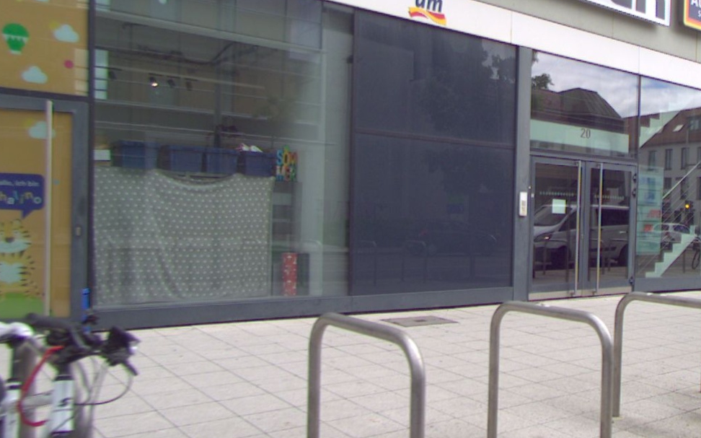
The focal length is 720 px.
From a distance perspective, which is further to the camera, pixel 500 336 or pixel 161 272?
pixel 161 272

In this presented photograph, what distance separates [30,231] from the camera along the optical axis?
7090 mm

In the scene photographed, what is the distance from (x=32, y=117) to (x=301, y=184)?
133 inches

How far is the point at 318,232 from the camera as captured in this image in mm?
9114

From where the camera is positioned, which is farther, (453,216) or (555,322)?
(453,216)

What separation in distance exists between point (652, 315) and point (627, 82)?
4332mm

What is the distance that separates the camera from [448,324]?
8.24 meters

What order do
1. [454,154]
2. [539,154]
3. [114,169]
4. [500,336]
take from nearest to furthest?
[500,336] < [114,169] < [454,154] < [539,154]

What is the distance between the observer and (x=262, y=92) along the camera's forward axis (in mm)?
10541

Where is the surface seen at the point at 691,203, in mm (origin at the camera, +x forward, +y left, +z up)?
(16783, -8478, 368)

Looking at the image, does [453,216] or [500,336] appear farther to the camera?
[453,216]

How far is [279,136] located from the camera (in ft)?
33.0

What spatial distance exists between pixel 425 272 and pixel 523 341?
2518 millimetres

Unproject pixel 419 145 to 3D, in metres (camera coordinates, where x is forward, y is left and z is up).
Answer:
(9.47, -0.92, 0.93)

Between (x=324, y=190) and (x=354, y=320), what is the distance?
1.62 meters

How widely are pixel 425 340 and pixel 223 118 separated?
5394mm

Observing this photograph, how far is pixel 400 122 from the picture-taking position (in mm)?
9286

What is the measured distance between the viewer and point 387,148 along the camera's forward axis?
923 cm

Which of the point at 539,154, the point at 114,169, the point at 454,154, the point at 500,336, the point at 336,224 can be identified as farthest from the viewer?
the point at 539,154

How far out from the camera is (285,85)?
989cm

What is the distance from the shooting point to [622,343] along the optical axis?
23.8 ft

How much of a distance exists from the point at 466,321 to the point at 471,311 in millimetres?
914

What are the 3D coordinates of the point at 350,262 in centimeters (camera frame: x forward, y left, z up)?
(900, -1, -52)
